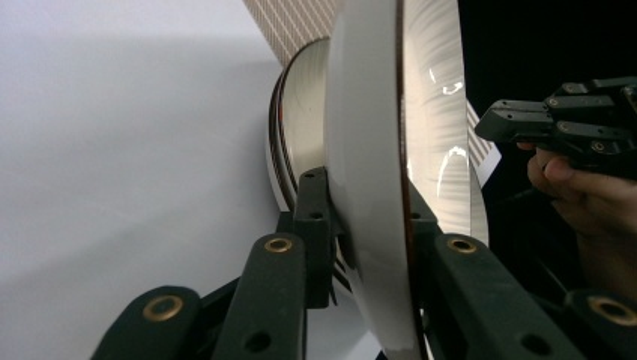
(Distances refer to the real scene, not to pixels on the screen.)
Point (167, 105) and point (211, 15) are 7.9 centimetres apart.
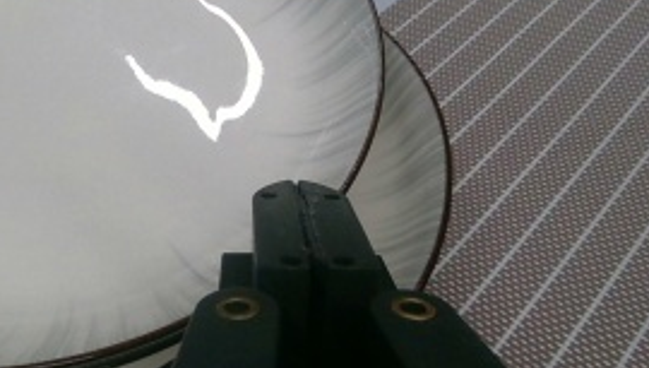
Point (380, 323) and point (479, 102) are 15.0 centimetres apart.
